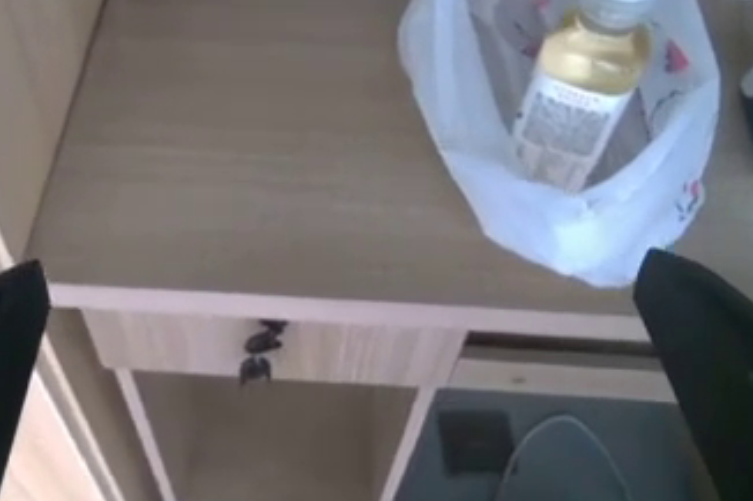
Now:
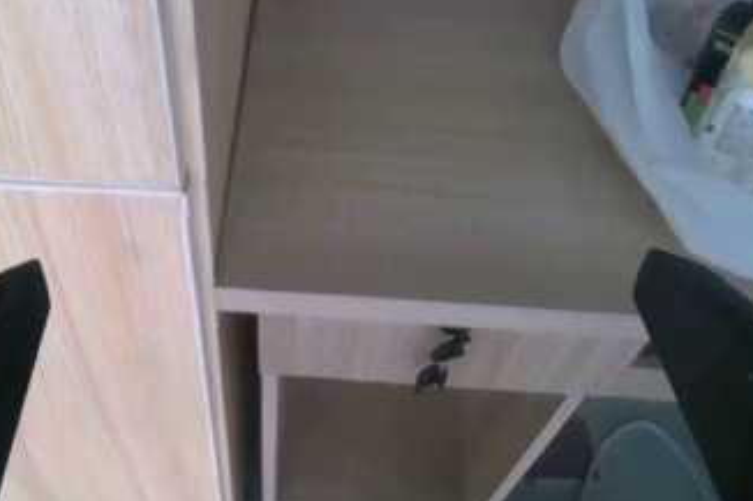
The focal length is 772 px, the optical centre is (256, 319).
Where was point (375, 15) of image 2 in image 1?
[224, 11]
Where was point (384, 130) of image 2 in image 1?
[215, 124]
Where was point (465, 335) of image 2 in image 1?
[280, 327]
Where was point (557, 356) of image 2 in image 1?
[385, 347]
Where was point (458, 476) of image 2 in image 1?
[367, 472]
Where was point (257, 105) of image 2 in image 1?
[92, 101]
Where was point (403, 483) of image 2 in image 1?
[312, 479]
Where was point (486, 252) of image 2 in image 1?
[297, 244]
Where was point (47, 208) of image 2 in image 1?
out of view
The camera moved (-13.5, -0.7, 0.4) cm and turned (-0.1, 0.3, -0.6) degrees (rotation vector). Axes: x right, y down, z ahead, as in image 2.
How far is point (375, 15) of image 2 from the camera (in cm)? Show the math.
Same point in image 1: (224, 11)
Lens distortion: small
Without the rotation = (224, 11) rotated by (0.1, -0.3, 0.6) degrees = (223, 9)
Shift in x = 223 − 375 = -152 px
Pixels from centre = 223 − 256 = -33 px
Depth = (focal length × move right − pixels from centre × move ahead) / shift = (772 × (-13.5) − (-33) × 0.4) / (-152) = (-10422 − (-13.2)) / (-152) = -10408.8 / (-152) = 68.5 cm
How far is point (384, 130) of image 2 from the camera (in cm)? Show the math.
Same point in image 1: (215, 124)
Lens distortion: small
Without the rotation = (215, 124) rotated by (0.1, -0.3, 0.6) degrees = (213, 122)
Shift in x = 213 − 384 = -171 px
Pixels from centre = 213 − 256 = -43 px
Depth = (focal length × move right − pixels from centre × move ahead) / shift = (772 × (-13.5) − (-43) × 0.4) / (-171) = (-10422 − (-17.2)) / (-171) = -10404.8 / (-171) = 60.8 cm
